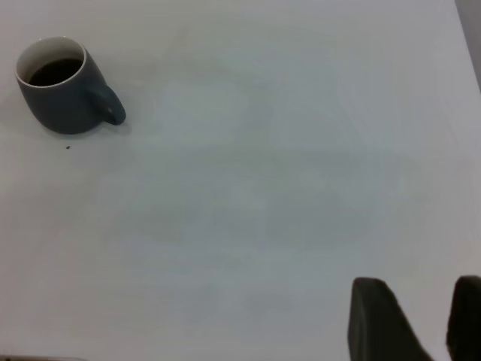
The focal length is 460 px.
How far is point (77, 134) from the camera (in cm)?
57.6
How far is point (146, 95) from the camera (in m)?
0.607
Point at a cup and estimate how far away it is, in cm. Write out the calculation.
Position in the image: (68, 94)
Opposite edges: (32, 112), (98, 69)
Size in pixels = √((98 - 32)² + (112 - 69)²) = 79 px
True size ≈ 9.7 cm
Depth = focal length · true size / size in pixels = 460 · 9.7 / 79 = 56.5 cm
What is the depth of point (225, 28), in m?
0.667
